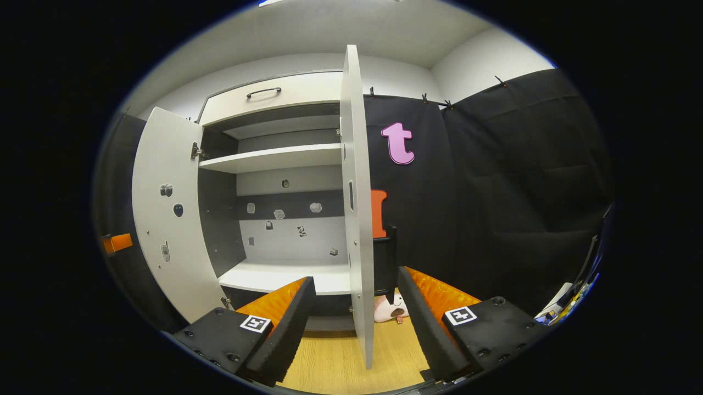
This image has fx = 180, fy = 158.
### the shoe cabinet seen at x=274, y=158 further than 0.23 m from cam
No

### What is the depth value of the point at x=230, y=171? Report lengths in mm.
191

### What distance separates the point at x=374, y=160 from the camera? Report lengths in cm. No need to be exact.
29

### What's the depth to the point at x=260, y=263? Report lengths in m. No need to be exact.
0.21

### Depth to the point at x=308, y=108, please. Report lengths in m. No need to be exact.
0.14

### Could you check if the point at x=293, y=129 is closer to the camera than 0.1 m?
No

